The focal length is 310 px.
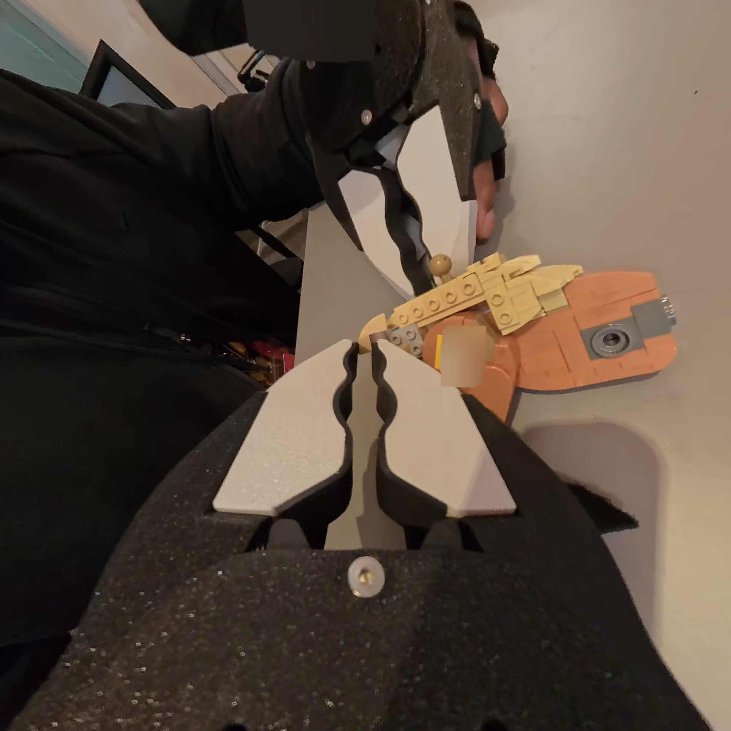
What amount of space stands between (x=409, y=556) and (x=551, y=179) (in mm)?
213

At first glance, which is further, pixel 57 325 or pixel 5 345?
pixel 57 325

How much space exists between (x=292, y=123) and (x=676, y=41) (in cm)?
24.5

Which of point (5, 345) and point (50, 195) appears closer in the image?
point (5, 345)

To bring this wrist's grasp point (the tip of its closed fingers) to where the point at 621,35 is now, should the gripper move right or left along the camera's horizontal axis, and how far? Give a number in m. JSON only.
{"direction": "right", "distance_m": 0.152}

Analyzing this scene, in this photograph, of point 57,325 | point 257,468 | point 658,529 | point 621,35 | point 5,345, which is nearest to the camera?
point 257,468

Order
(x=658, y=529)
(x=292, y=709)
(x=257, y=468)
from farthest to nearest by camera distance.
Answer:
(x=658, y=529)
(x=257, y=468)
(x=292, y=709)

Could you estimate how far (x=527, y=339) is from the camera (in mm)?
130

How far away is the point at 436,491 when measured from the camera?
0.07 metres

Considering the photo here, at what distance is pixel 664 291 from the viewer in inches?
5.07

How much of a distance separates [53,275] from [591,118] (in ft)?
1.28

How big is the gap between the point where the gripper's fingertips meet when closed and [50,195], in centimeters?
31.4

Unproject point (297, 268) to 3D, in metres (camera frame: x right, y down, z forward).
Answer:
(-0.119, -0.172, 0.541)

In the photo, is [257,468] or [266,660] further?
[257,468]

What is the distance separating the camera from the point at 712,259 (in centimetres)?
12.3

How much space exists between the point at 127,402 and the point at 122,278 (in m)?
0.11

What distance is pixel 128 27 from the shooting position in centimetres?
210.4

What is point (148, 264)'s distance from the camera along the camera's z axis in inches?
11.44

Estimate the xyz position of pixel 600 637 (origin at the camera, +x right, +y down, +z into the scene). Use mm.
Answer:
(34, 39, 44)

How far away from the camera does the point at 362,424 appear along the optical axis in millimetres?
200

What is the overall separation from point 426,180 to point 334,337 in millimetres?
131

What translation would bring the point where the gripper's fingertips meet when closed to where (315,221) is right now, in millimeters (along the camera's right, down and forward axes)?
(-54, -144, 184)

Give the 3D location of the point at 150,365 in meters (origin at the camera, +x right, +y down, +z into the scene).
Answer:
(-0.186, 0.000, 0.265)

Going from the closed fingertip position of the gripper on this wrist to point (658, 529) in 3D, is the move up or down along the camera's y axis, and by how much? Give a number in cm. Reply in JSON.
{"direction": "down", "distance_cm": 6.7}

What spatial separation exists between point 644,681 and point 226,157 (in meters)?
0.44

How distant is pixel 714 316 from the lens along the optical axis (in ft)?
0.38

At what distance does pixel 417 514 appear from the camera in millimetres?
69
